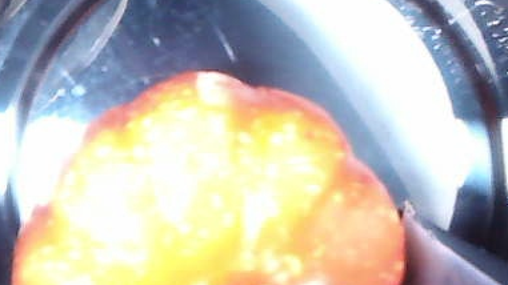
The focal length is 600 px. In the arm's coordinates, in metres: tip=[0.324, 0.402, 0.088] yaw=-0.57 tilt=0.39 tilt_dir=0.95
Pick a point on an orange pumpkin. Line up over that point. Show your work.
Orange pumpkin: pixel (204, 244)
Spot straight below the gripper: (186, 224)
Error right in the image ≈ 0.001 m
Error up in the image ≈ 0.003 m
Image right, in the arm's axes = (cos(yaw), sin(yaw)) = (cos(-0.57), sin(-0.57)) = (0.842, -0.540)
Image up, in the arm's axes = (-sin(yaw), cos(yaw)) = (0.540, 0.842)
Move = error right × image right + error up × image up = 0.001 × (0.842, -0.540) + 0.003 × (0.540, 0.842) = (0.002, 0.002) m
Goal = tip + move = (0.324, 0.402) + (0.002, 0.002) = (0.326, 0.404) m
Length of the move = √(0.002² + 0.002²) = 0.003 m
Lined up before moving (within 0.02 m)? 0.003 < 0.02, so yes
